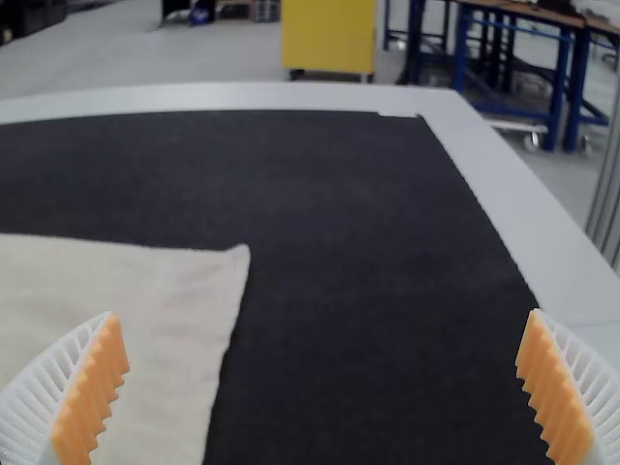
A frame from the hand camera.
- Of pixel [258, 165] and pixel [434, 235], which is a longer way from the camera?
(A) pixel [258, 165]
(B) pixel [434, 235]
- (A) pixel [258, 165]
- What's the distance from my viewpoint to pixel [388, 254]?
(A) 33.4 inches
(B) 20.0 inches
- (B) 20.0 inches
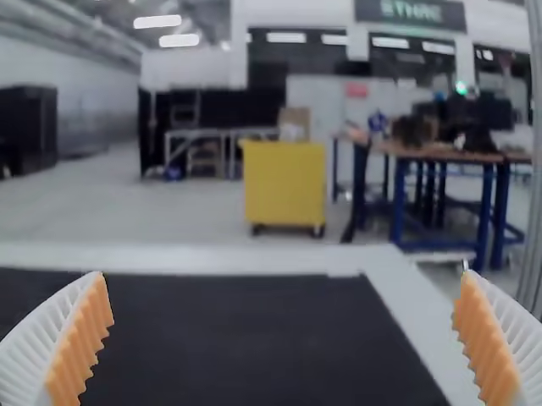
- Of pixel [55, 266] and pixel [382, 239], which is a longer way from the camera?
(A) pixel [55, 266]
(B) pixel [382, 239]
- (B) pixel [382, 239]
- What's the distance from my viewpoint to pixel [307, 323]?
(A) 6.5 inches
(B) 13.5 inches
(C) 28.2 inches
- (C) 28.2 inches
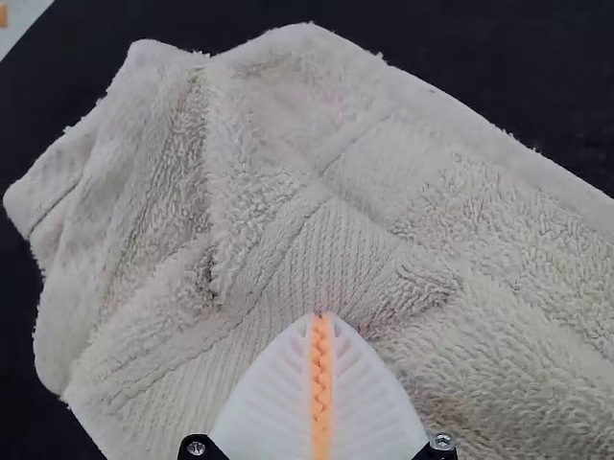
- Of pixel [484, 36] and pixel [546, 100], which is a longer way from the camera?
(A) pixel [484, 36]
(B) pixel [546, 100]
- (A) pixel [484, 36]
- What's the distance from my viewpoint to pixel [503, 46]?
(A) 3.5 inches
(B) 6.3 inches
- (B) 6.3 inches
